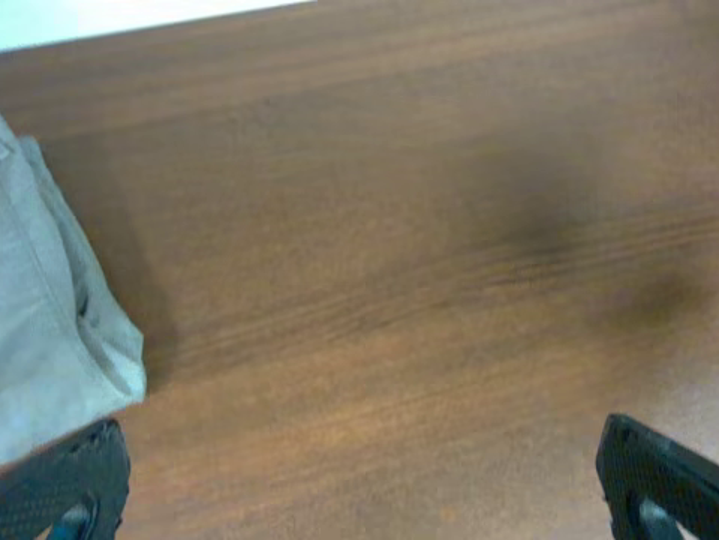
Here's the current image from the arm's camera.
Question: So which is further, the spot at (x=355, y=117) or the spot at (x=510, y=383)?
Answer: spot at (x=355, y=117)

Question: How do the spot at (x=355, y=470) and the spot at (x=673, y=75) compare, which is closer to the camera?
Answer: spot at (x=355, y=470)

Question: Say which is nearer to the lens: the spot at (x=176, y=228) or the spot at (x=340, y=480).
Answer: spot at (x=340, y=480)

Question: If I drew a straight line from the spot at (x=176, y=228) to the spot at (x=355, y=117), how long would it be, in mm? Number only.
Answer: 205

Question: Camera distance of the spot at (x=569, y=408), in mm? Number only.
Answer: 353

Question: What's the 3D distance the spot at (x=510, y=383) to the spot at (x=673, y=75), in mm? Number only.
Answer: 408

